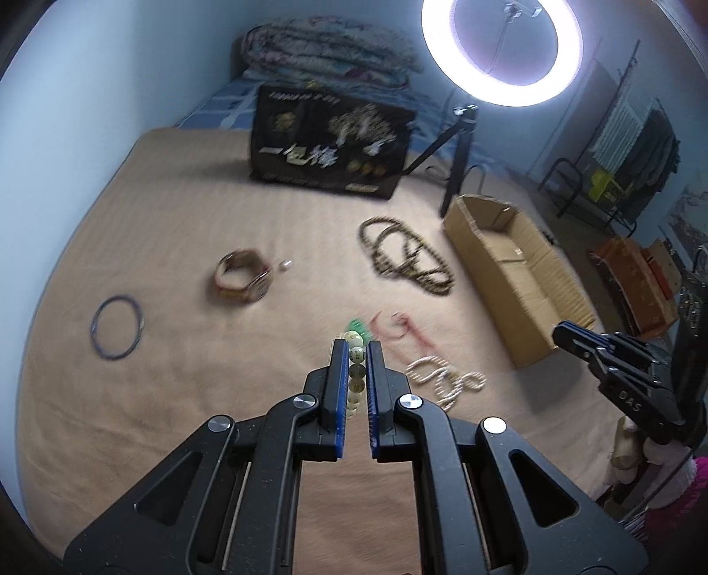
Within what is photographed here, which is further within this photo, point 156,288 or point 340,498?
point 156,288

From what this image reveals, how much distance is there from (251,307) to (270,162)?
22.7 cm

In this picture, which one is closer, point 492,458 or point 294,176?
point 492,458

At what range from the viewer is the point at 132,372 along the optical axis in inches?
7.15

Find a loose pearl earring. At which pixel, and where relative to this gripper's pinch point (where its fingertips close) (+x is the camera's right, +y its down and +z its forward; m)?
[286,266], offset (-0.077, -0.050, 0.169)

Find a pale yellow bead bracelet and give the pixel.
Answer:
[355,374]

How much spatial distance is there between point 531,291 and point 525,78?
35.4 cm

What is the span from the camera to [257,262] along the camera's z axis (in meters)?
0.284

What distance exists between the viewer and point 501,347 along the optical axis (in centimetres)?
30.3

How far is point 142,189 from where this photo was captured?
1.032 feet

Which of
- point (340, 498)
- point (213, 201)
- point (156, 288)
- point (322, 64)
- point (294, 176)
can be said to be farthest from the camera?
point (322, 64)

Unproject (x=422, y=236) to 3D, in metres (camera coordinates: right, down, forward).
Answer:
(0.101, -0.065, 0.398)

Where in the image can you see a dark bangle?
[117,326]

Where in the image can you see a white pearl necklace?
[443,381]

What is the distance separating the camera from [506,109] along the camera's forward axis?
4.768ft

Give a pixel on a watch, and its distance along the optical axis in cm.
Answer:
(242, 279), 27.8 cm

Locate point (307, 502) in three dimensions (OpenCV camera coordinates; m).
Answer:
(-0.039, 0.182, 0.165)

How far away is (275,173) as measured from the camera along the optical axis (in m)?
0.379

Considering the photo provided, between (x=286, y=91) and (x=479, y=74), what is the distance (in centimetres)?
28.8

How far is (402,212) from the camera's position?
42.4 centimetres

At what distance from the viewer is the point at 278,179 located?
15.33 inches

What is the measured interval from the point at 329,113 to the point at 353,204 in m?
0.145
